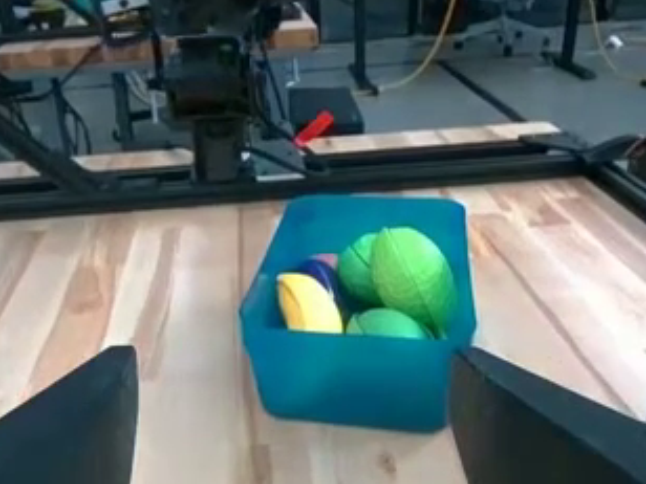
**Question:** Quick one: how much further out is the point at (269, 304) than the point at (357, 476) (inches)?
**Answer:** 2.2 inches.

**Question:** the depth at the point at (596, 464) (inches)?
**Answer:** 2.9 inches.

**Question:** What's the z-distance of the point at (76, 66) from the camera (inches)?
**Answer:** 61.5 inches.

